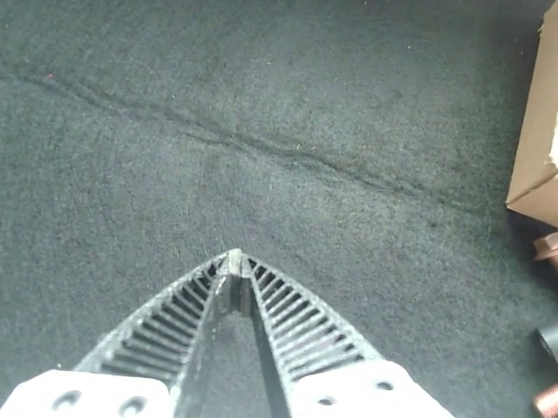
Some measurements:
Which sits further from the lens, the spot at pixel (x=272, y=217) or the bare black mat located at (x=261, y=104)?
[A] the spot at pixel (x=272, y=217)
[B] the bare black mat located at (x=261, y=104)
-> B
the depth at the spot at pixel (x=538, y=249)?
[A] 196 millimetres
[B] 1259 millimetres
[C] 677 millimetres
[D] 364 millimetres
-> A
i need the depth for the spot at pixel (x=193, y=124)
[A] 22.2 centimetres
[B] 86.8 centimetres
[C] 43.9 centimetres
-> A
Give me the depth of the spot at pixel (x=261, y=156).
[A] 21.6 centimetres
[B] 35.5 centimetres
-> A
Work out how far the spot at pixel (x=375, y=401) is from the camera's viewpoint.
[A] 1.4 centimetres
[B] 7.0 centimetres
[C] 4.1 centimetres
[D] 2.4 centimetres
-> B
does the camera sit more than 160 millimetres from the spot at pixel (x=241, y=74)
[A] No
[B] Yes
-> B
